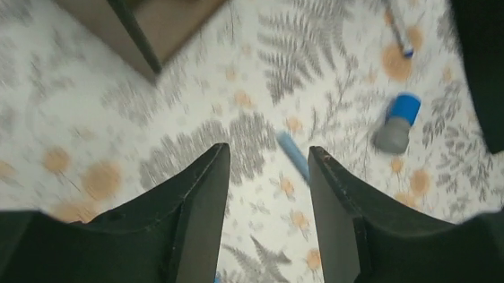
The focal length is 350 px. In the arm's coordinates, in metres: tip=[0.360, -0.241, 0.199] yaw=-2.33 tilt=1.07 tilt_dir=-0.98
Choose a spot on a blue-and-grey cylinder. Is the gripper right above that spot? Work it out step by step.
Blue-and-grey cylinder: at (395, 124)
Going straight down, the gripper lands at: (194, 156)
Gap right in the image ≈ 0.205 m
Gap up in the image ≈ 0.035 m
Image right, in the arm's axes = (cos(yaw), sin(yaw)) = (cos(-2.33), sin(-2.33)) = (-0.688, -0.725)
Image up, in the arm's axes = (-sin(yaw), cos(yaw)) = (0.725, -0.688)
Move = gap right × image right + gap up × image up = 0.205 × (-0.688, -0.725) + 0.035 × (0.725, -0.688) = (-0.116, -0.173) m
New position = tip + move = (0.360, -0.241) + (-0.116, -0.173) = (0.244, -0.414) m
Length of the move = √((-0.116)² + (-0.173)²) = 0.208 m
Lined up (within 0.02 m)? 0.208 ≥ 0.02, so no
